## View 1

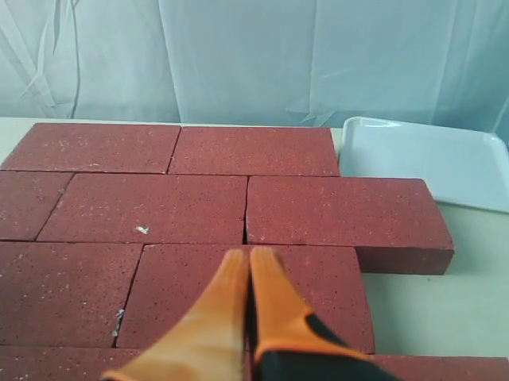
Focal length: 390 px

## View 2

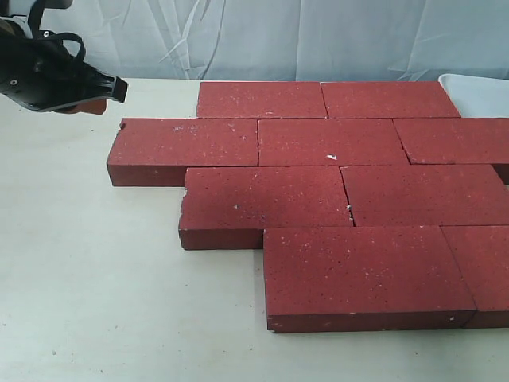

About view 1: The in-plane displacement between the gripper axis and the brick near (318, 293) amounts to 0.07 metres right and 0.18 metres down.
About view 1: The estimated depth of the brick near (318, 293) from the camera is 0.40 metres.
